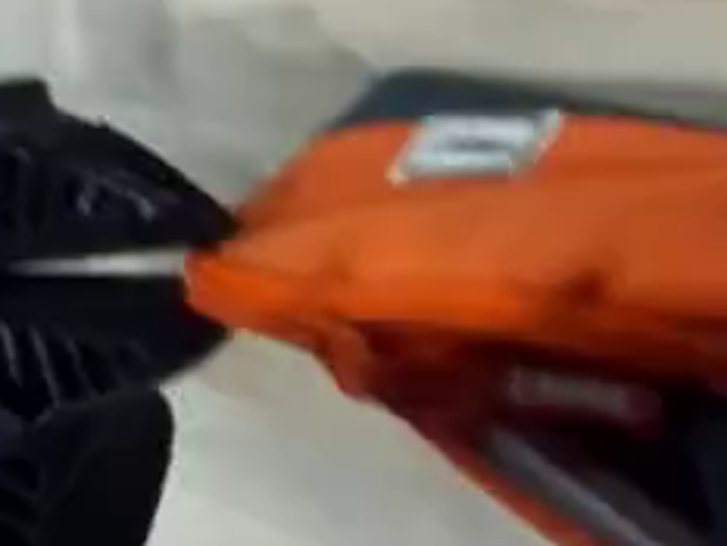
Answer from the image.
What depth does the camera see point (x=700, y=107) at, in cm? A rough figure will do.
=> Approximately 26 cm
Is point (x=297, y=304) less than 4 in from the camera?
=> No
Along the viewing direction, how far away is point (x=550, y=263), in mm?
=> Approximately 188 mm
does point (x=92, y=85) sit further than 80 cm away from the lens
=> No
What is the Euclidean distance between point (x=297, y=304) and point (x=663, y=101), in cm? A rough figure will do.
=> Approximately 10 cm
